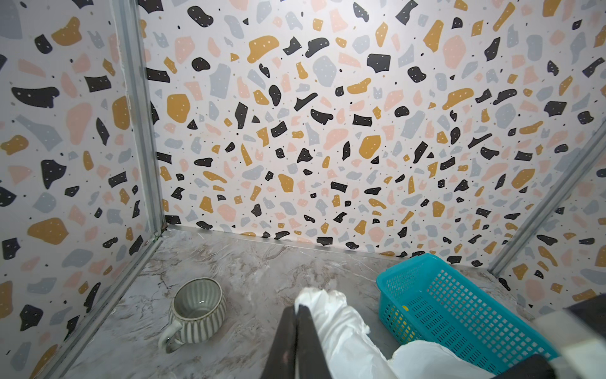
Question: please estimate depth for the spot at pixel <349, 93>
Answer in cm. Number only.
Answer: 52.9

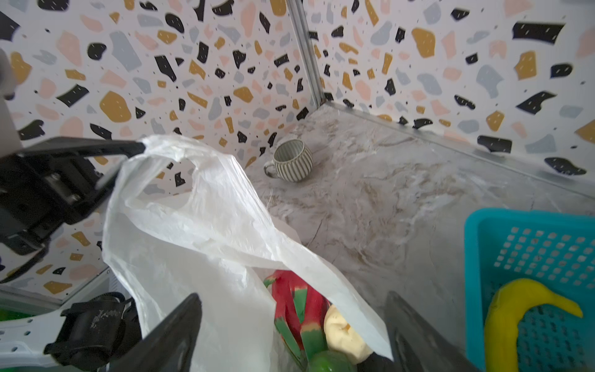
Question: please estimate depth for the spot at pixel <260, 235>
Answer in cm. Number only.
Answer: 20.0

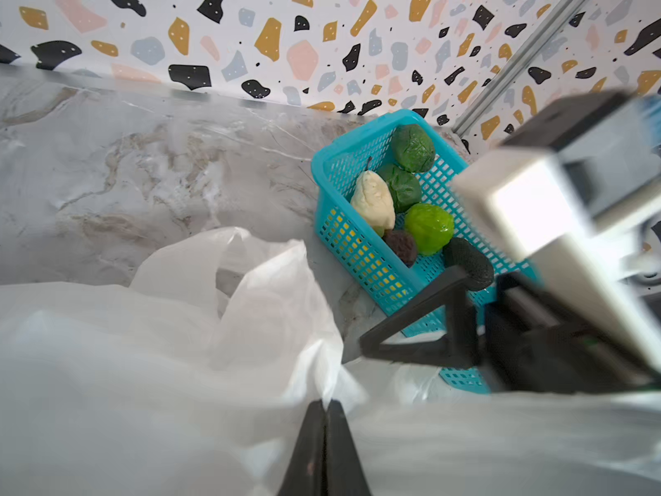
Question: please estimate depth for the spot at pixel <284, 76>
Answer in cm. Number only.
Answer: 48.8

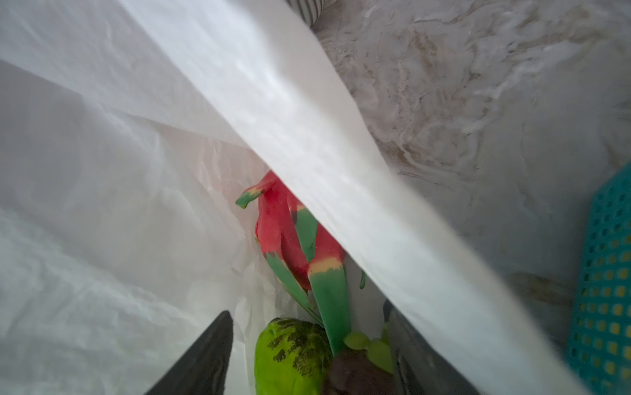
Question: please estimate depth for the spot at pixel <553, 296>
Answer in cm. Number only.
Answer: 18.8

